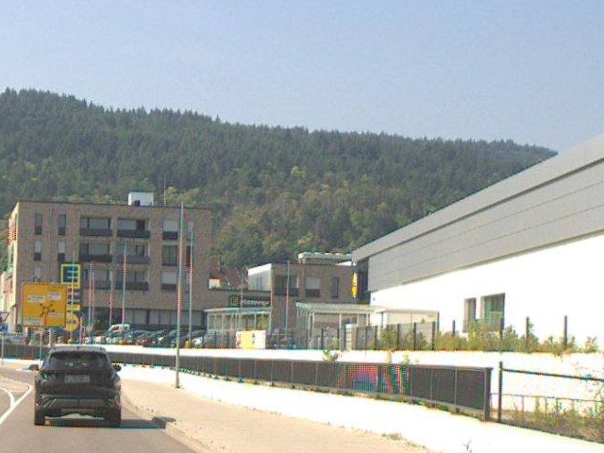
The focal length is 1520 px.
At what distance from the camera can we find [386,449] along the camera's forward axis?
25.0m

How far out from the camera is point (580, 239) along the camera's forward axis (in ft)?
178

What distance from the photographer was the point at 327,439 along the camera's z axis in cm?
2786

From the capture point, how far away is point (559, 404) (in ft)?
139

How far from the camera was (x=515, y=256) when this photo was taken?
2493 inches

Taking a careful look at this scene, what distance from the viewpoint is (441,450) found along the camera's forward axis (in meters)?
23.8

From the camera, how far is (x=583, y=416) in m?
41.2
